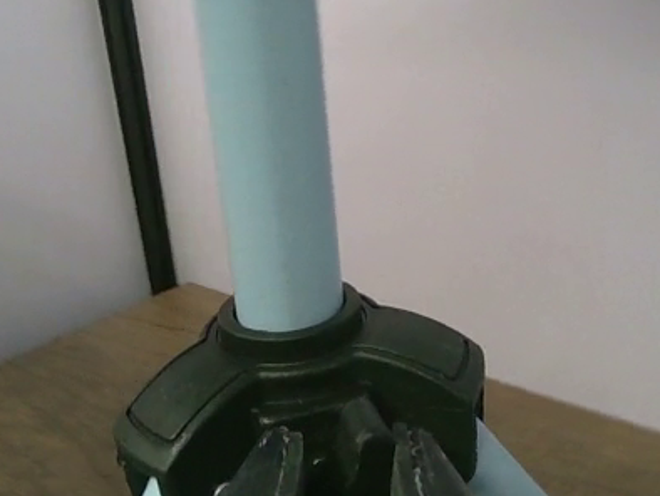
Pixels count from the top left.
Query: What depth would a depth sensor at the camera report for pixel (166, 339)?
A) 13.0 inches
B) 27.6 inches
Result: B
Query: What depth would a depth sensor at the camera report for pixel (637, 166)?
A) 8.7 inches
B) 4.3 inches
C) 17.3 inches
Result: C
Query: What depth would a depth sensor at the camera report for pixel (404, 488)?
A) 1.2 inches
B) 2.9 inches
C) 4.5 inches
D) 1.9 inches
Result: B
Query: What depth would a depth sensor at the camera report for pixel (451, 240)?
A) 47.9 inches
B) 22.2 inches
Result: B
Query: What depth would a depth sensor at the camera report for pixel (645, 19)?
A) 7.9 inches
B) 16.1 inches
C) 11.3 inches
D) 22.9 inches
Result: B
